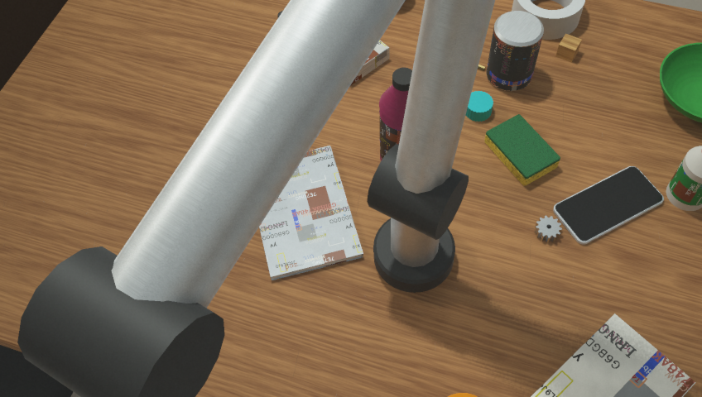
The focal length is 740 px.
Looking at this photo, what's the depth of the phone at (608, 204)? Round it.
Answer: The z-distance from the camera to the phone at (608, 204) is 106 centimetres.
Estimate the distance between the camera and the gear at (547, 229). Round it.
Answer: In this image, the depth of the gear at (547, 229) is roughly 103 centimetres.
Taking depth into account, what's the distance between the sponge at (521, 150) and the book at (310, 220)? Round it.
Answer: The distance of the sponge at (521, 150) from the book at (310, 220) is about 33 centimetres.
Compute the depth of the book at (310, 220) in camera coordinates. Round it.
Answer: The z-distance from the camera to the book at (310, 220) is 106 centimetres.
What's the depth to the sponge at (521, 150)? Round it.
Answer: The range from the camera to the sponge at (521, 150) is 109 centimetres.
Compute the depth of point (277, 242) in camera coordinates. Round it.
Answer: The depth of point (277, 242) is 104 centimetres.
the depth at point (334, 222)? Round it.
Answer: The camera is separated from point (334, 222) by 106 centimetres.
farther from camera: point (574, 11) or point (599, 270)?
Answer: As for point (574, 11) and point (599, 270), the farther away is point (574, 11).
